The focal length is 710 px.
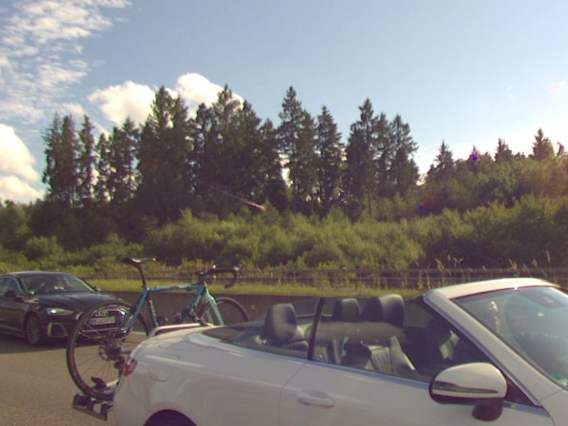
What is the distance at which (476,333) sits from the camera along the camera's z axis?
435 centimetres

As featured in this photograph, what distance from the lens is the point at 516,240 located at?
35.8 metres

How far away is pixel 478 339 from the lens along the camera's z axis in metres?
4.28

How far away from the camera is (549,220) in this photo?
118ft

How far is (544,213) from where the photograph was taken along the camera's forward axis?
3507 cm

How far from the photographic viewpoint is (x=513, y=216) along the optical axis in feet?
122

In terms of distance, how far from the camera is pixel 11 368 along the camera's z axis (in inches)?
431
